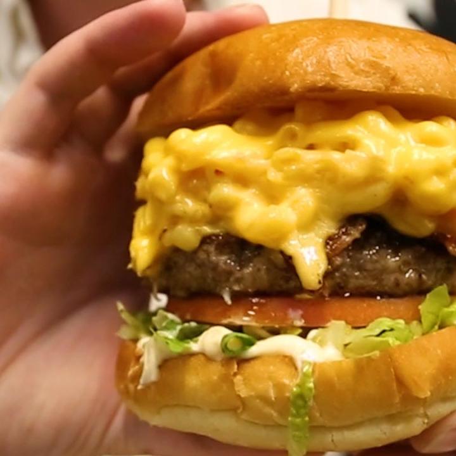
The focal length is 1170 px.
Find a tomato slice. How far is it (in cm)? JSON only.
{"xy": [294, 311], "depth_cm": 31.3}
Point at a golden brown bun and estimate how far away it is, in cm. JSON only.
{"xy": [337, 392], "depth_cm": 29.3}
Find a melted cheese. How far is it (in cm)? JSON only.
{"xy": [314, 183], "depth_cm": 30.7}
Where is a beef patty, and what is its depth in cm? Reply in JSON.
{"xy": [344, 275], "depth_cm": 31.6}
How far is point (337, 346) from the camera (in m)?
0.302
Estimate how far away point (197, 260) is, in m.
0.327
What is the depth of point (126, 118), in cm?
39.5
